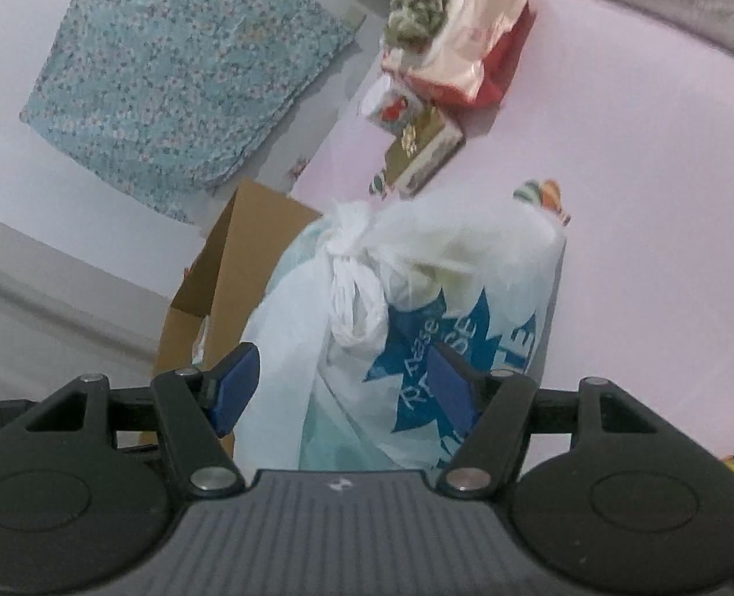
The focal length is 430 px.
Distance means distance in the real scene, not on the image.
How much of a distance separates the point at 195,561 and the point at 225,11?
76.43 inches

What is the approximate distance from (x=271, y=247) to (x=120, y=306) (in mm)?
1717

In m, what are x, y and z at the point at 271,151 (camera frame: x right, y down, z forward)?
(-0.428, -0.659, 1.832)

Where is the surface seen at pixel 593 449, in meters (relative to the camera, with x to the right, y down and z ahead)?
(0.040, 0.027, 0.065)

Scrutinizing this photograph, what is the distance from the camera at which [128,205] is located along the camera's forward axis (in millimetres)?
1682

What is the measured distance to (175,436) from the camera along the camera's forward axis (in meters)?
0.068

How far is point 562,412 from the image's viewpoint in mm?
84

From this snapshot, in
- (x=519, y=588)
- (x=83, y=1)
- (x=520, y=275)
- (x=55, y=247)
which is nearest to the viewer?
(x=519, y=588)

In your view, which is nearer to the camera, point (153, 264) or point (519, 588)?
point (519, 588)

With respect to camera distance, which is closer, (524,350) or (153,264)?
(524,350)

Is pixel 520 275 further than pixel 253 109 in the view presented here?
No

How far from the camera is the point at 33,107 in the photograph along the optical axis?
130.7 cm

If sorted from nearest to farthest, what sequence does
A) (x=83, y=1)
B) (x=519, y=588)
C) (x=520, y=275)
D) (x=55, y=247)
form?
1. (x=519, y=588)
2. (x=520, y=275)
3. (x=83, y=1)
4. (x=55, y=247)

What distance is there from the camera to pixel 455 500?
0.058 m

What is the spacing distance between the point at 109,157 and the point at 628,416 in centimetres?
198.3

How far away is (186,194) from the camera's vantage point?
1765 millimetres

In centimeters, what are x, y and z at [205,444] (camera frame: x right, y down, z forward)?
(-2.7, 2.5, 6.7)

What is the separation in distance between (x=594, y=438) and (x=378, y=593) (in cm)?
4.8

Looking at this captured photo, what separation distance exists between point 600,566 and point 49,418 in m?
0.097

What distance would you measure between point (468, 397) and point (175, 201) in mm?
1933

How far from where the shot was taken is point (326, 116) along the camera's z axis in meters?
1.833

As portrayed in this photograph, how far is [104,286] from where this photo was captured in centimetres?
176.0

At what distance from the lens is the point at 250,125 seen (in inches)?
68.03
